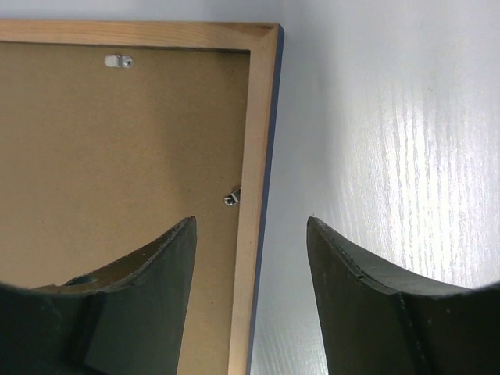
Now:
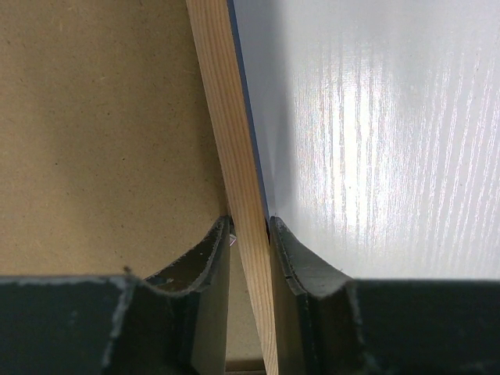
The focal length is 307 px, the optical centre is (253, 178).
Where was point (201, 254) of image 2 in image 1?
on the gripper
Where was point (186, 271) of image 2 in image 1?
on the gripper
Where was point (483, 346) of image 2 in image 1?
on the gripper
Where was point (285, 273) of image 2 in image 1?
on the gripper
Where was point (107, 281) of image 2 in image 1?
on the gripper
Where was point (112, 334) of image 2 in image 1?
on the gripper
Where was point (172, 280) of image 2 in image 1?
on the gripper
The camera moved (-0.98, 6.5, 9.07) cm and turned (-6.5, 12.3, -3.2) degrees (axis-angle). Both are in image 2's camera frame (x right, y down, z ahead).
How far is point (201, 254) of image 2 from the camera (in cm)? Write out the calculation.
Match in image 1: it moves with the camera, so can't triangulate
Depth ≈ 9.5 cm
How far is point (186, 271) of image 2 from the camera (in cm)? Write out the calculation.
Match in image 1: it moves with the camera, so can't triangulate
Depth ≈ 8.2 cm
